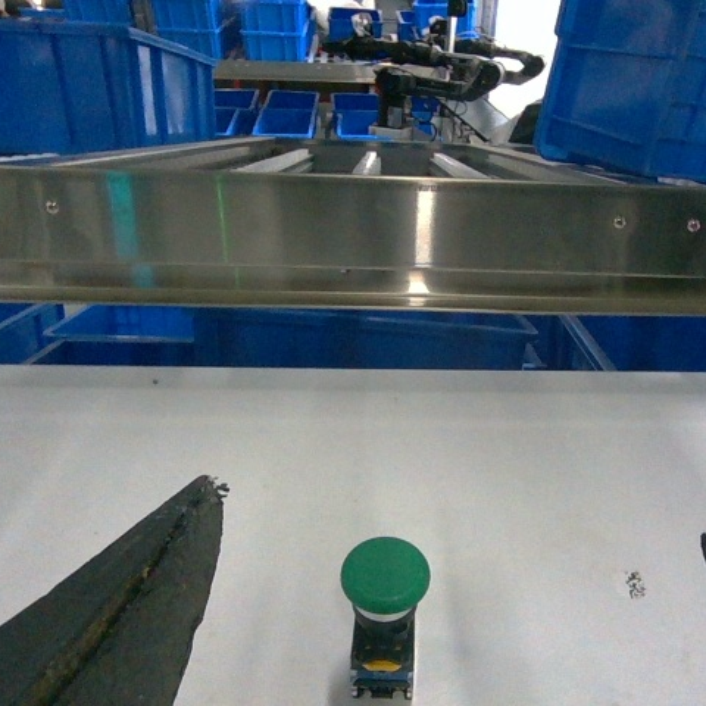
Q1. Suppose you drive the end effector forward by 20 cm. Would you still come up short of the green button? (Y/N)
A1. N

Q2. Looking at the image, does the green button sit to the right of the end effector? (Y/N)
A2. N

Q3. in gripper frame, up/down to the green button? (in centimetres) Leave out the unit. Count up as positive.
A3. -11.7

